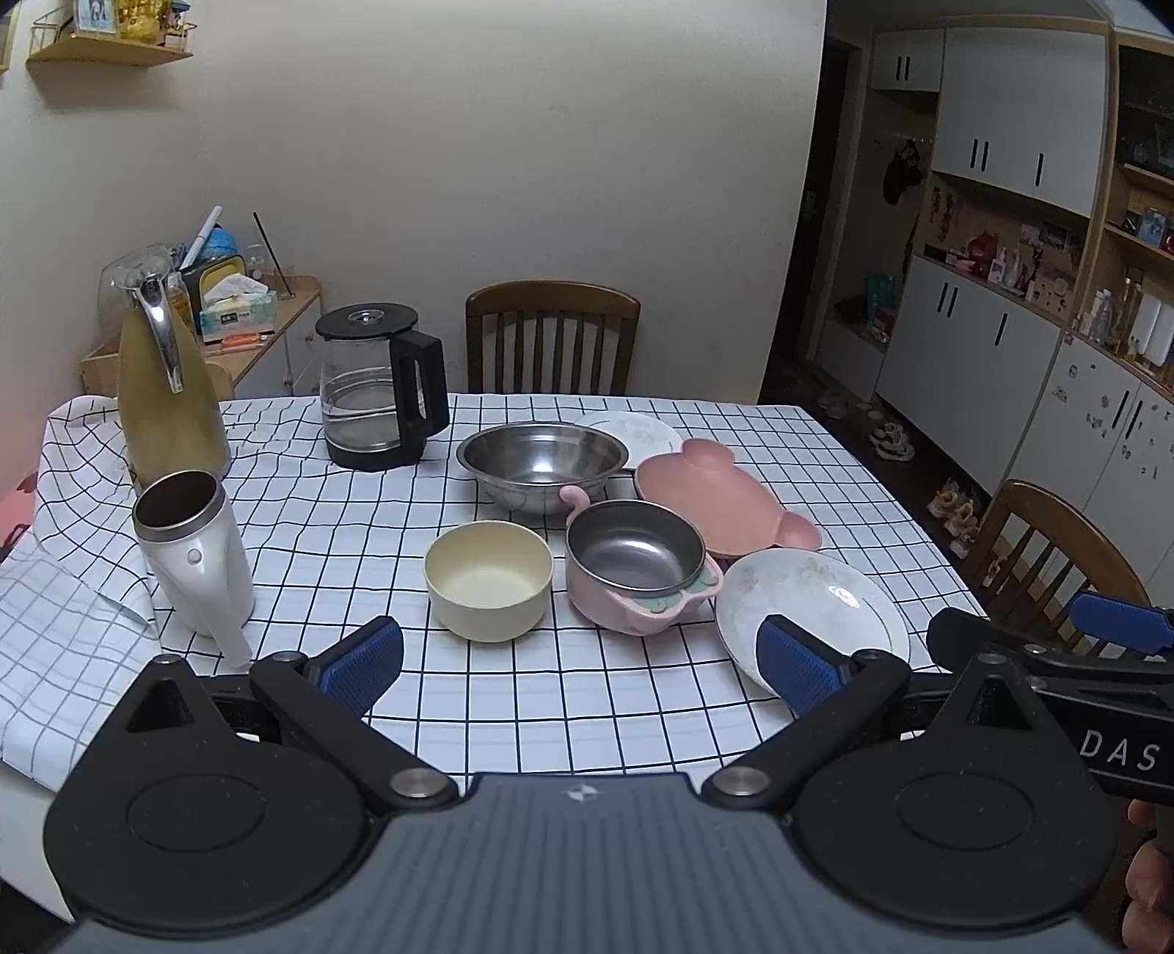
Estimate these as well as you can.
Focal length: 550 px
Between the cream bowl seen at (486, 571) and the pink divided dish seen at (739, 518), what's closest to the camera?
The cream bowl
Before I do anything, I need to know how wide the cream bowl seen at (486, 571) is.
0.109 m
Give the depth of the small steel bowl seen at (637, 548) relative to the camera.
0.517 m
